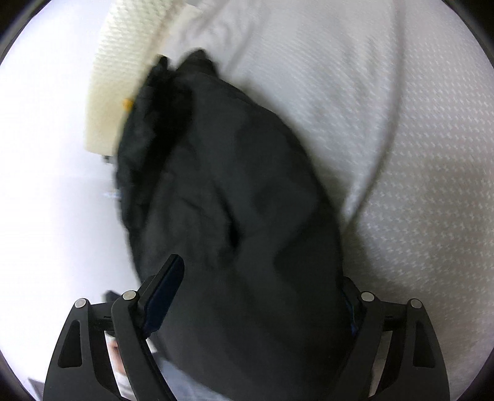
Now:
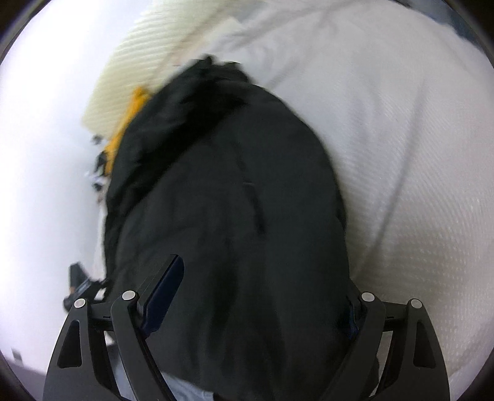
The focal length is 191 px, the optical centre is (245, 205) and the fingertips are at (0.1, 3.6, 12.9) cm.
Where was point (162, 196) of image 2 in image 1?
[158, 211]
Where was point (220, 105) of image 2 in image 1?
[182, 104]
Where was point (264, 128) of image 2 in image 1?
[219, 121]
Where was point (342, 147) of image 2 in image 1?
[309, 117]
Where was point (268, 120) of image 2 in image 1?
[221, 111]
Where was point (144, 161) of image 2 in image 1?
[137, 179]
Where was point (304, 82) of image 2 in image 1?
[262, 48]
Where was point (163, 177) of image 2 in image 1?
[157, 190]
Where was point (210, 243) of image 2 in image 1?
[197, 257]
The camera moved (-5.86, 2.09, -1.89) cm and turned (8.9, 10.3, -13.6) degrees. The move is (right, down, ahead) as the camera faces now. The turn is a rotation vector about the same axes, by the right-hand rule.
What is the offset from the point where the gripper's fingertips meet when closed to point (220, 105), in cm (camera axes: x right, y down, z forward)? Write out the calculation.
Match in image 1: (182, 104)
Lens distortion: large, but it mostly cancels out here
With the camera's turn undone = (182, 104) rotated by (-8.9, -10.3, 13.6) degrees = (171, 119)
Shift in x = 171 - 220 = -49 px
Pixels from centre = 171 - 245 = -74 px
Depth = (focal length * move right - pixels from centre * move ahead) / shift = (191 * (-5.86) - (-74) * (-1.89)) / (-49) = (-1119.26 - 139.86) / (-49) = -1259.12 / (-49) = 25.7 cm
Right of the camera ~ -3.8 cm
Down from the camera ~ -15.1 cm
From the fingertips = (right, down, depth) - fingertips = (-3.8, -15.1, 25.7) - (0.1, 3.6, 12.9) = (-3.9, -18.7, 12.8) cm
Between the fingers? no
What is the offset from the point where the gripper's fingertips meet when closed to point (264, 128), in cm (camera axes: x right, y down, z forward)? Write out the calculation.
Match in image 1: (219, 121)
Lens distortion: small
With the camera's turn undone = (219, 121) rotated by (-8.9, -10.3, 13.6) degrees = (203, 145)
Shift in x = 203 - 264 = -61 px
Pixels from centre = 203 - 245 = -42 px
Depth = (focal length * move right - pixels from centre * move ahead) / shift = (191 * (-5.86) - (-42) * (-1.89)) / (-61) = (-1119.26 - 79.38) / (-61) = -1198.64 / (-61) = 19.6 cm
Right of the camera ~ 2.1 cm
Down from the camera ~ -8.5 cm
From the fingertips = (right, down, depth) - fingertips = (2.1, -8.5, 19.6) - (0.1, 3.6, 12.9) = (2.0, -12.1, 6.7) cm
Between the fingers? no
